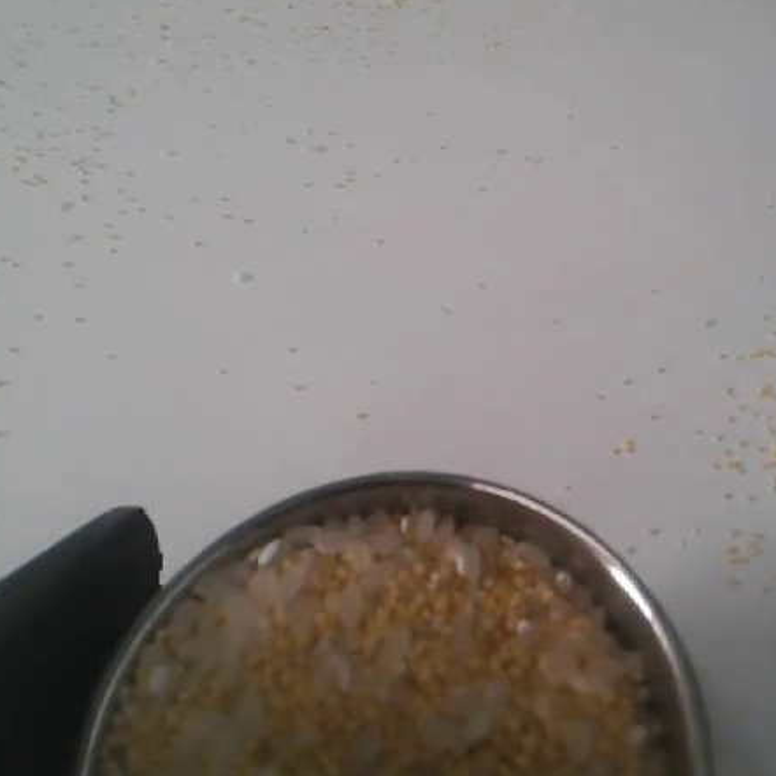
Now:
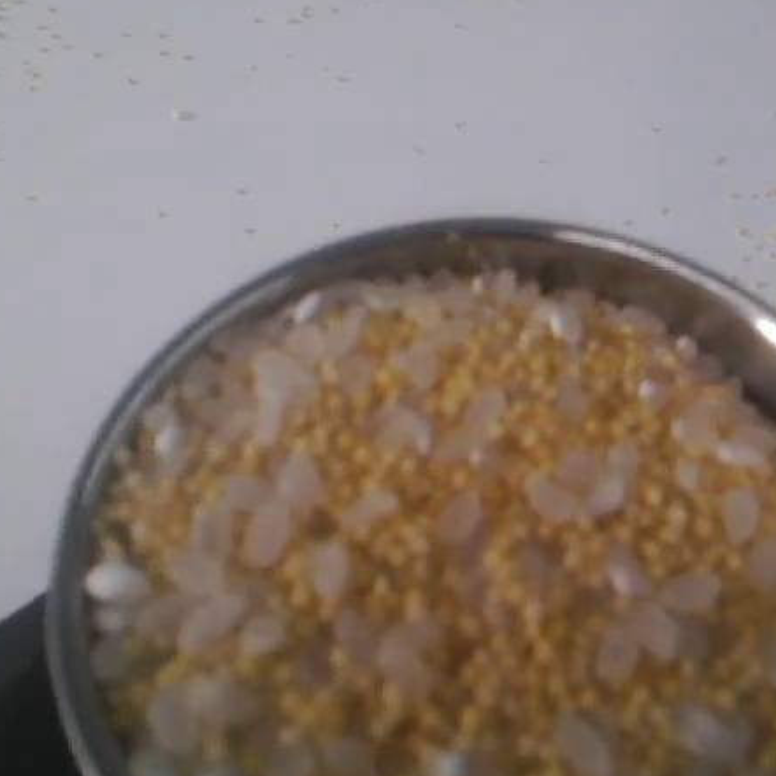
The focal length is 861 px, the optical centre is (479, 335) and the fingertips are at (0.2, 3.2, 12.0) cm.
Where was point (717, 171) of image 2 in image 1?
[707, 332]
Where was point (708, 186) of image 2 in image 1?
[699, 347]
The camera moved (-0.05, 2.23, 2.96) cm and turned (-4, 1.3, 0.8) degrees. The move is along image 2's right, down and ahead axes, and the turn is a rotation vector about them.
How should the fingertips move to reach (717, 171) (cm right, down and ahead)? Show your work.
In image 1: (707, 332)
Lens distortion: small
Corrected for the turn = (707, 332) rotated by (4, -1.3, -0.8) degrees = (686, 269)
Parallax in y = 269 - 171 = 98 px
Pixels from centre = 269 - 335 = -66 px
Depth = (focal length * move down - pixels from centre * move ahead) / parallax = (861 * 2.23 - (-66) * 2.96) / 98 = (1920.03 - (-195.36)) / 98 = 2115.39 / 98 = 21.6 cm
Right of the camera = (x - centre x) * depth / focal length = (717 - 479) * 21.6 / 861 = 6.0 cm
Down from the camera = (y - centre y) * depth / focal length = (171 - 335) * 21.6 / 861 = -4.1 cm
From the fingertips = (right, down, depth) - fingertips = (6.0, -4.1, 21.6) - (0.2, 3.2, 12.0) = (5.8, -7.3, 9.6) cm
If I closed now, would that point be between the fingertips? no
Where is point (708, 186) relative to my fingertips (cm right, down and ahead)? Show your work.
In image 1: (699, 347)
Lens distortion: small
Corrected for the turn = (699, 347) rotated by (4, -1.3, -0.8) degrees = (678, 284)
Parallax in y = 284 - 186 = 98 px
Pixels from centre = 284 - 335 = -51 px
Depth = (focal length * move down - pixels from centre * move ahead) / parallax = (861 * 2.23 - (-51) * 2.96) / 98 = (1920.03 - (-150.96)) / 98 = 2070.99 / 98 = 21.1 cm
Right of the camera = (x - centre x) * depth / focal length = (708 - 479) * 21.1 / 861 = 5.6 cm
Down from the camera = (y - centre y) * depth / focal length = (186 - 335) * 21.1 / 861 = -3.7 cm
From the fingertips = (right, down, depth) - fingertips = (5.6, -3.7, 21.1) - (0.2, 3.2, 12.0) = (5.4, -6.9, 9.1) cm
If I closed now, would that point be between the fingertips? no
